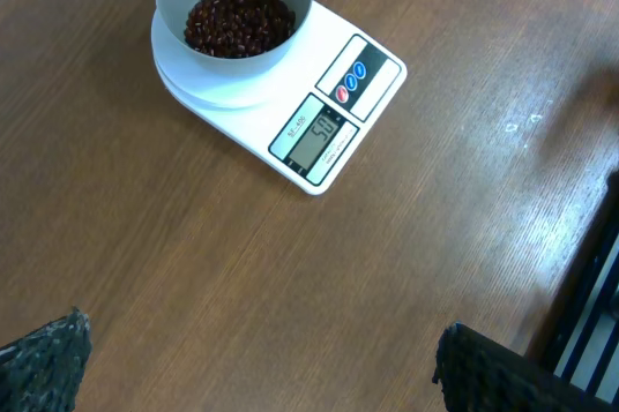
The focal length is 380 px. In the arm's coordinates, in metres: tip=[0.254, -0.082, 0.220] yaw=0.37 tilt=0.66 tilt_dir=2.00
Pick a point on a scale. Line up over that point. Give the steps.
Scale: at (298, 111)
Where the gripper would land: (279, 302)
Gap right in the image ≈ 0.016 m
Gap up in the image ≈ 0.165 m
Image right, in the arm's axes = (cos(yaw), sin(yaw)) = (cos(0.37), sin(0.37)) = (0.932, 0.362)
Image up, in the arm's axes = (-sin(yaw), cos(yaw)) = (-0.362, 0.932)
Move = gap right * image right + gap up * image up = 0.016 * (0.932, 0.362) + 0.165 * (-0.362, 0.932) = (-0.045, 0.160) m
Target = tip + move = (0.254, -0.082) + (-0.045, 0.160) = (0.209, 0.078) m
Distance to move = sqrt((-0.045)^2 + 0.160^2) = 0.166 m
Already lined up (within 0.02 m)? 0.166 >= 0.02, so no
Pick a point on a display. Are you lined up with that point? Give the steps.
Display: at (319, 134)
Where the gripper would land: (279, 302)
Gap right in the image ≈ 0.034 m
Gap up in the image ≈ 0.146 m
Image right, in the arm's axes = (cos(yaw), sin(yaw)) = (cos(0.37), sin(0.37)) = (0.932, 0.362)
Image up, in the arm's axes = (-sin(yaw), cos(yaw)) = (-0.362, 0.932)
Move = gap right * image right + gap up * image up = 0.034 * (0.932, 0.362) + 0.146 * (-0.362, 0.932) = (-0.021, 0.148) m
Target = tip + move = (0.254, -0.082) + (-0.021, 0.148) = (0.233, 0.066) m
Distance to move = sqrt((-0.021)^2 + 0.148^2) = 0.149 m
Lined up (within 0.02 m)? 0.149 >= 0.02, so no
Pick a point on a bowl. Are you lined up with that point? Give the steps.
Bowl: at (247, 64)
Where the gripper would land: (279, 302)
Gap right in the image ≈ -0.025 m
Gap up in the image ≈ 0.180 m
Image right, in the arm's axes = (cos(yaw), sin(yaw)) = (cos(0.37), sin(0.37)) = (0.932, 0.362)
Image up, in the arm's axes = (-sin(yaw), cos(yaw)) = (-0.362, 0.932)
Move = gap right * image right + gap up * image up = -0.025 * (0.932, 0.362) + 0.180 * (-0.362, 0.932) = (-0.088, 0.159) m
Target = tip + move = (0.254, -0.082) + (-0.088, 0.159) = (0.166, 0.077) m
Distance to move = sqrt((-0.088)^2 + 0.159^2) = 0.182 m
Lined up (within 0.02 m)? 0.182 >= 0.02, so no
